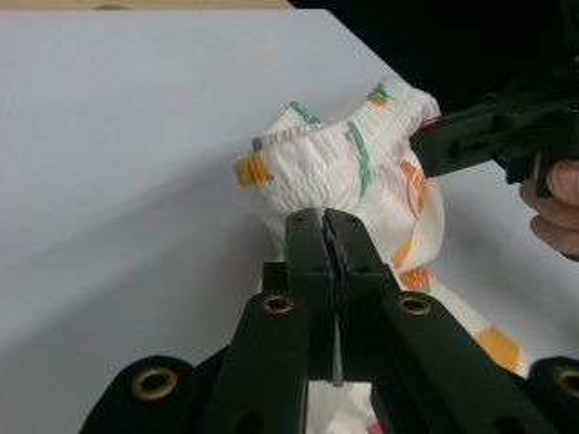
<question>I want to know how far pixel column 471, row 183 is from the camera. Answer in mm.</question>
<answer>It's 346 millimeters away.</answer>
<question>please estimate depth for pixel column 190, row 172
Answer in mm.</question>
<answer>Estimated at 198 millimeters.</answer>
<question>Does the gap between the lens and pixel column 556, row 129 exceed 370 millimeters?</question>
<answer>no</answer>
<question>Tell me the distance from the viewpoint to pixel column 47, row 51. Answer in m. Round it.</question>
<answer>Its depth is about 0.20 meters.</answer>
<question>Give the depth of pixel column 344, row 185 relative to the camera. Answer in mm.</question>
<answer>Pixel column 344, row 185 sits about 120 millimeters away.</answer>
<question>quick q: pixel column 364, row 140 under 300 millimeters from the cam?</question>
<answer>yes</answer>
